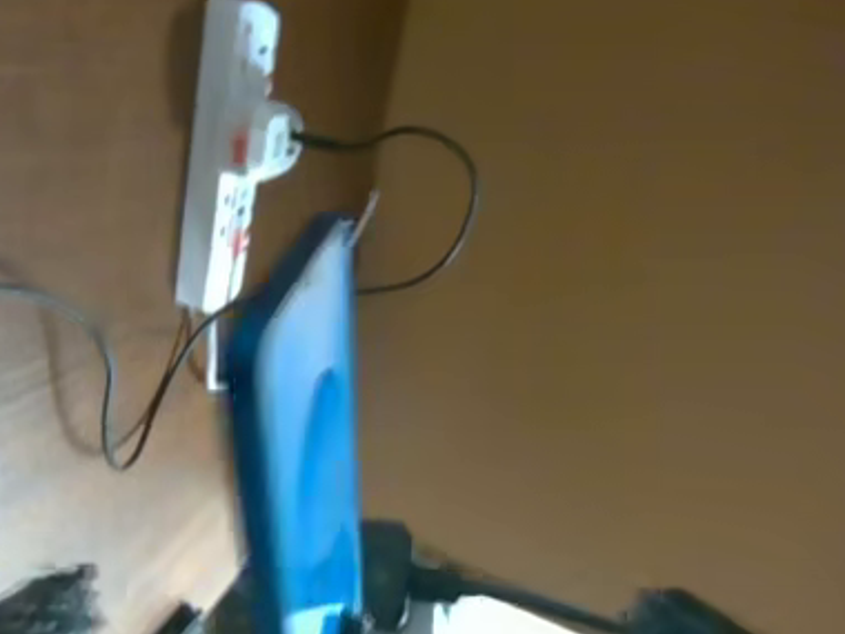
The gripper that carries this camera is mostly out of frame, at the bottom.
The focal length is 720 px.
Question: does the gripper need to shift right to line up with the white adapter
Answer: no

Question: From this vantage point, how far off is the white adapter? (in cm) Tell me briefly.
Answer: 44.7 cm.

